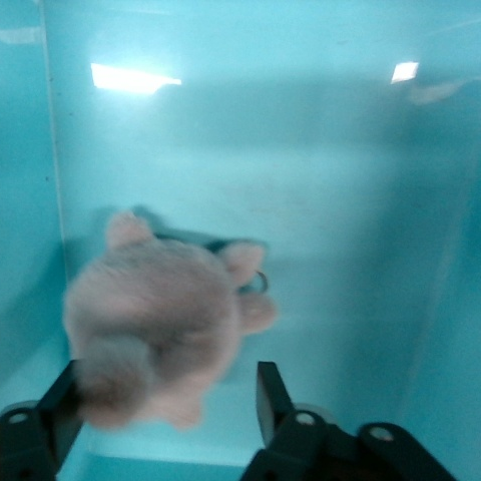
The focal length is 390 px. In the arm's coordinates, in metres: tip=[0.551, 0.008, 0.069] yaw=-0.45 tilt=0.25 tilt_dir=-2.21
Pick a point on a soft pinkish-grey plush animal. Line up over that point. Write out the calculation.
Soft pinkish-grey plush animal: pixel (158, 331)
Going straight down, the gripper lands at: (172, 391)
Offset right in the picture ≈ -0.005 m
Offset up in the picture ≈ 0.024 m
Picture right, in the arm's axes = (cos(yaw), sin(yaw)) = (cos(-0.45), sin(-0.45)) = (0.900, -0.435)
Picture up, in the arm's axes = (-sin(yaw), cos(yaw)) = (0.435, 0.900)
Move = offset right × picture right + offset up × picture up = -0.005 × (0.900, -0.435) + 0.024 × (0.435, 0.900) = (0.006, 0.024) m
Target = tip + move = (0.551, 0.008) + (0.006, 0.024) = (0.557, 0.032) m
Distance to move = √(0.006² + 0.024²) = 0.025 m
Lined up already (within 0.02 m)? 0.025 ≥ 0.02, so no
